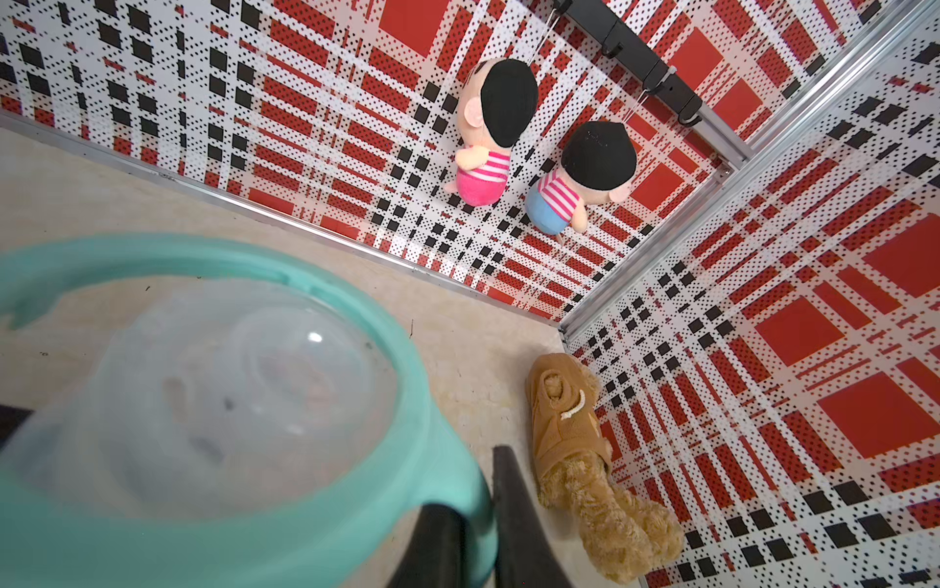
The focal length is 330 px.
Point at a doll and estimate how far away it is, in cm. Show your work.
Location: (592, 176)
Edges: (561, 161), (612, 201)
Apparent span = sqrt((612 - 561)^2 + (201 - 161)^2) = 65 px
Physical span: about 9.3 cm
Depth = focal length * physical span / apparent span = 330 * 9.3 / 65 = 47.2 cm
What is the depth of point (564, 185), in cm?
49.4
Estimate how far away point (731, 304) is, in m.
0.54
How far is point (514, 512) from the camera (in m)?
0.07
